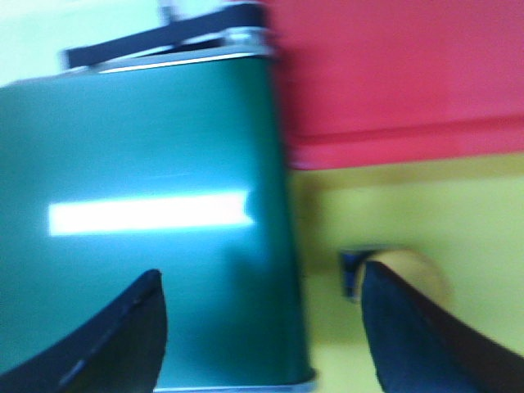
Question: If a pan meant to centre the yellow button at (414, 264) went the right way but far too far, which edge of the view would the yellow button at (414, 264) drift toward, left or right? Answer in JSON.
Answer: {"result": "left"}

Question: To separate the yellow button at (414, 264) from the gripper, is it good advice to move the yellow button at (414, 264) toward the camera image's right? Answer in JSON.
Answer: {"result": "yes"}

